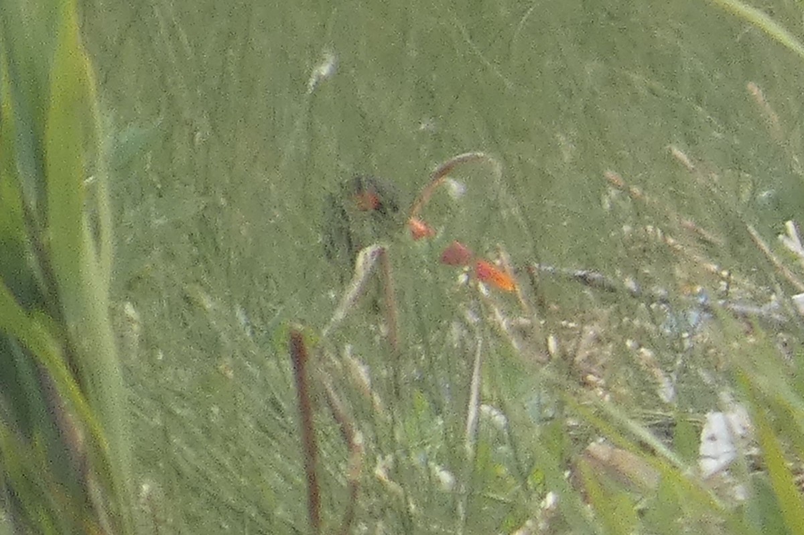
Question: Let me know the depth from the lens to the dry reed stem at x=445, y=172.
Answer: Maybe 156 centimeters.

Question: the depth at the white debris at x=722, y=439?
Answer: I'd say 161 centimeters.

